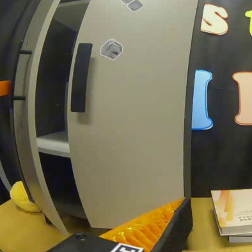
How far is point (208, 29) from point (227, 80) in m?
0.315

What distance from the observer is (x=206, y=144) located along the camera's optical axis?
0.866 metres

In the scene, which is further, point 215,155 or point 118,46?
point 215,155

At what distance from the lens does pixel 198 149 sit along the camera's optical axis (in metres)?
0.876

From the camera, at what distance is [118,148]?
455 millimetres

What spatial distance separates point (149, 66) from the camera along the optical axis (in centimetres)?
41.4

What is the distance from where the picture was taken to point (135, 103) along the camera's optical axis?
0.430 m

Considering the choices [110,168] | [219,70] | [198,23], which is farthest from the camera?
[219,70]

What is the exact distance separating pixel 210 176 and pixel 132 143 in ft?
2.028

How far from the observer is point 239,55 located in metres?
0.805

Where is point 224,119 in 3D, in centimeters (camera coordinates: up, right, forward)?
(3.4, 44.3, 83.7)

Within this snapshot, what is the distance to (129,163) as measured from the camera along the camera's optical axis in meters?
0.458

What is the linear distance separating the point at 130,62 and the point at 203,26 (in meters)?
0.670

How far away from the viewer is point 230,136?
0.838m

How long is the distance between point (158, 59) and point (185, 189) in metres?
0.335

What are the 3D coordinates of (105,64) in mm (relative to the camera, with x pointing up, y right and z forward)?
(142, -55, 428)

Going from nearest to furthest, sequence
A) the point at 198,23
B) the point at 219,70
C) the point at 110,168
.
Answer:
the point at 198,23 < the point at 110,168 < the point at 219,70

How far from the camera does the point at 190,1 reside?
1.237 feet

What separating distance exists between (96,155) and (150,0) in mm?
411

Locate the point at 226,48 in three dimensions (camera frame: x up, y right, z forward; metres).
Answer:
(0.433, 0.450, 0.818)

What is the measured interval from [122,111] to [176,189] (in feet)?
0.770

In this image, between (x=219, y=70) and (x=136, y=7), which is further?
(x=219, y=70)

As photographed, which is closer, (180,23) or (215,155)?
(180,23)
